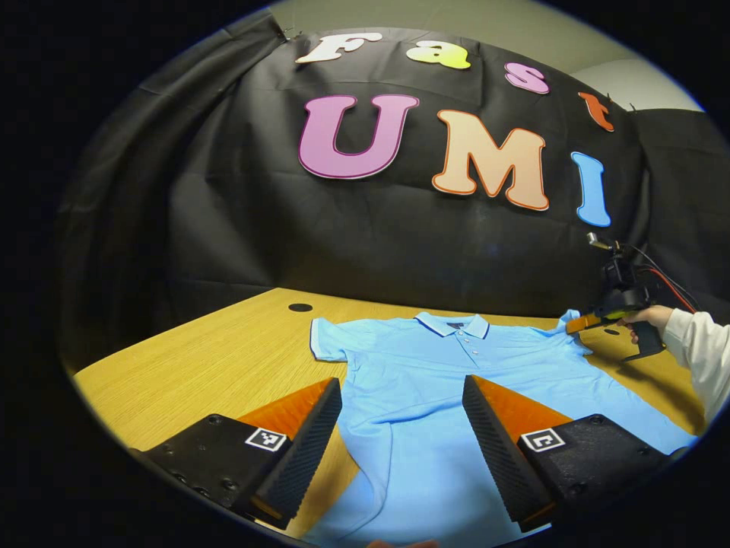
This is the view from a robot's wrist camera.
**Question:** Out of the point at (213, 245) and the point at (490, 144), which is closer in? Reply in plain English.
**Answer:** The point at (490, 144) is the nearer one.

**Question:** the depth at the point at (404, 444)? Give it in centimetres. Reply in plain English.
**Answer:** Around 14.8 centimetres.

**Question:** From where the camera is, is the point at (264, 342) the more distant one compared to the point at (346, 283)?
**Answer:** no

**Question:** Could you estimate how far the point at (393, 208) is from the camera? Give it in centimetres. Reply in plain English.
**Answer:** Around 56.4 centimetres.

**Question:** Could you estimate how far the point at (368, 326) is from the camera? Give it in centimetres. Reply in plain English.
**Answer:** It's roughly 43.2 centimetres from the lens.

